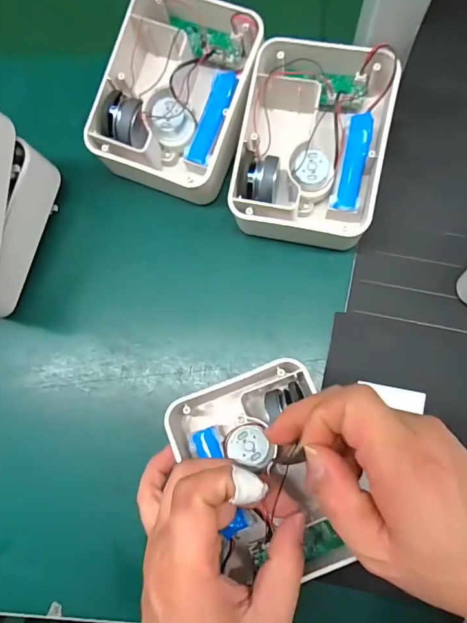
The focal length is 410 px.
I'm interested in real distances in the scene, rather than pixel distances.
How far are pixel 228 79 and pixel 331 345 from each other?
8.13 inches

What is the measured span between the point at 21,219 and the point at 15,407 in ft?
0.50

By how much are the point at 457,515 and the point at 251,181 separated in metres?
0.23

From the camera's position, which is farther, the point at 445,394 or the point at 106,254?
the point at 106,254

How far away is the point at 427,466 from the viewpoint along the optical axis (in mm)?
165

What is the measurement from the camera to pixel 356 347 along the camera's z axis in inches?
11.95

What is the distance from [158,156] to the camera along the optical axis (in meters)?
0.33

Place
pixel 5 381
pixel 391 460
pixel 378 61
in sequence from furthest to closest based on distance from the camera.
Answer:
pixel 5 381 → pixel 378 61 → pixel 391 460

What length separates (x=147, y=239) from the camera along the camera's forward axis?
0.35 m

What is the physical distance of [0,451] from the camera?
1.091ft

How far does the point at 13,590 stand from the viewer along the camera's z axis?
29.9cm

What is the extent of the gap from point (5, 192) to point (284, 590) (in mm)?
291

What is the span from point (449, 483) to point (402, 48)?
27.3 cm

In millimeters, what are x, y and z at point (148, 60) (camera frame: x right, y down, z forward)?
(-67, -197, 348)

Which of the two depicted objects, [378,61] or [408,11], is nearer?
[408,11]

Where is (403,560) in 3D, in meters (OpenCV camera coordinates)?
(0.073, 0.106, 0.163)

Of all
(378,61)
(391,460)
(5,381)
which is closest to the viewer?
(391,460)

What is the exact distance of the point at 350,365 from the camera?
0.990 feet

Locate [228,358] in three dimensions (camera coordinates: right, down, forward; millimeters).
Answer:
(-3, 36, 312)

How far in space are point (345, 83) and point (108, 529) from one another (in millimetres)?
404

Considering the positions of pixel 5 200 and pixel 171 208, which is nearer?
pixel 5 200

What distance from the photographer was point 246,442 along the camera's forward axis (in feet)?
0.83

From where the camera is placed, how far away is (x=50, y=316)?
353 mm
